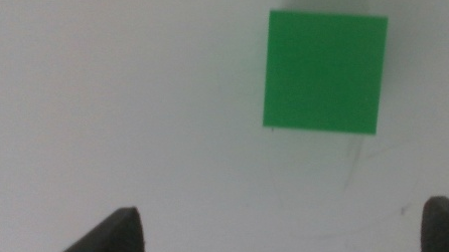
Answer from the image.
**Question:** How far ahead of the fingertips, in the direction they point, is the green cube (inches)? Answer in JSON.
**Answer:** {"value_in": 3.7}

**Question:** Up or down, going by the wrist camera, to point the end effector at the green cube? Answer in JSON.
**Answer:** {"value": "up"}

**Question:** L/R offset to the green cube from the tips (inches)? Answer in JSON. Use signs: + is right.
**Answer:** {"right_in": 0.7}

